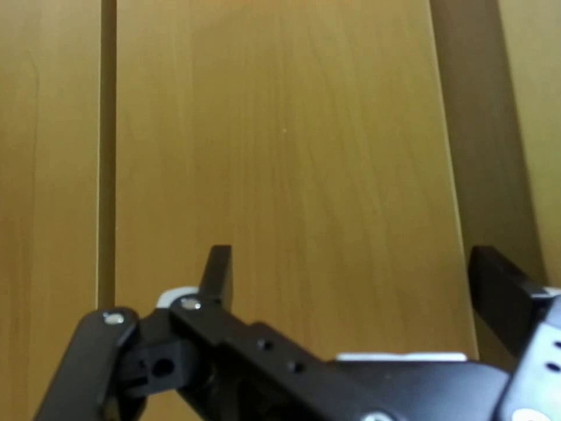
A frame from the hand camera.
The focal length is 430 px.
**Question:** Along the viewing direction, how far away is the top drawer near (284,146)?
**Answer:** Around 20.7 cm.

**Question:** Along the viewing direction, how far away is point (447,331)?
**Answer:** Around 15.6 cm.

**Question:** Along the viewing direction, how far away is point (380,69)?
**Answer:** Around 18.4 cm.

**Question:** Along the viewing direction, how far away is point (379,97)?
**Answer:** Around 18.3 cm.

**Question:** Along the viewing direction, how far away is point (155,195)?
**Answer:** Around 25.5 cm.

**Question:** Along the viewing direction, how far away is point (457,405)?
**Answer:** Around 8.3 cm.

